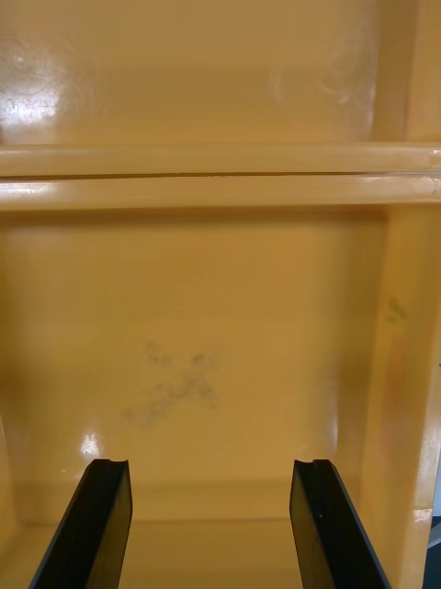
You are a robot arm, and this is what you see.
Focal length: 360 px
Give me the depth of the surface at (x=355, y=445). A rough figure will do. Answer: approximately 305 millimeters
Say the depth of the surface at (x=267, y=158). A rough figure will do. Answer: approximately 186 millimeters
The surface at (x=391, y=189) and the surface at (x=126, y=398): how much farther off is the second one? A rough figure will do. Answer: approximately 98 millimeters
The surface at (x=301, y=367) to the surface at (x=107, y=150), how far? A rough figure will do. Answer: approximately 207 millimeters
Which is farther from the spot the photo was taken from, the surface at (x=107, y=150) or the surface at (x=301, y=367)? Answer: the surface at (x=301, y=367)
what is distance between the surface at (x=391, y=189) and the surface at (x=267, y=158)
A rough figure will do. Answer: approximately 68 millimeters
